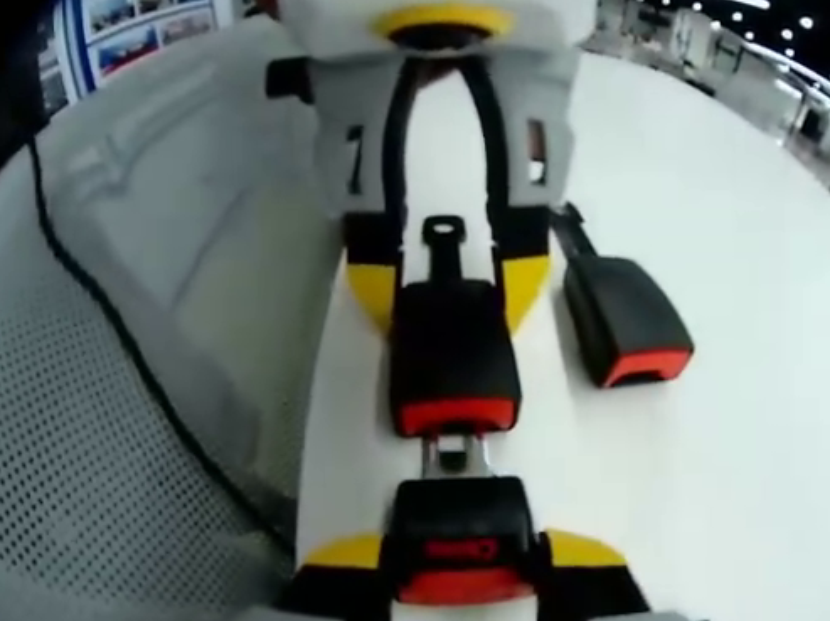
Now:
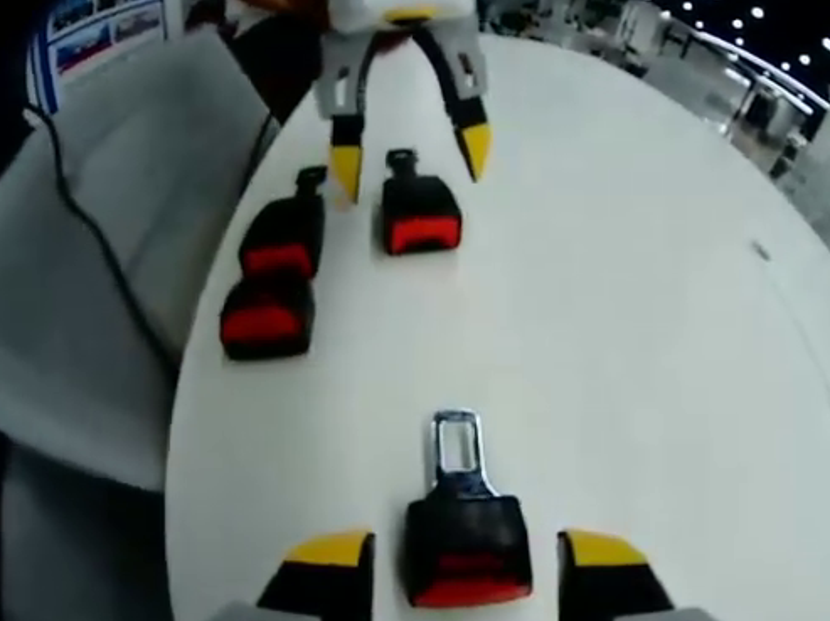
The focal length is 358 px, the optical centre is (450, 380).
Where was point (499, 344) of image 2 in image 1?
[716, 517]
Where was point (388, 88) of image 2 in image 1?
hidden
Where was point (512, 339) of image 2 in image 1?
[727, 508]
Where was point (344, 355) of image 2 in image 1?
hidden
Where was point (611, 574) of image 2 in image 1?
on the gripper
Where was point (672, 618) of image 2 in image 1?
on the gripper
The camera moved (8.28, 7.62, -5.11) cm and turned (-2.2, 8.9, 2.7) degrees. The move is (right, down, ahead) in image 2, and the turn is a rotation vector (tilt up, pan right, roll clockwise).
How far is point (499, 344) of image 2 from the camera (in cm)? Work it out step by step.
Match in image 1: (716, 517)
Lens distortion: too large to triangulate
Depth by eye: about 20.1 cm
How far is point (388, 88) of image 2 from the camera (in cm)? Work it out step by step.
Match in image 1: hidden, so can't triangulate
Depth by eye: about 40.8 cm
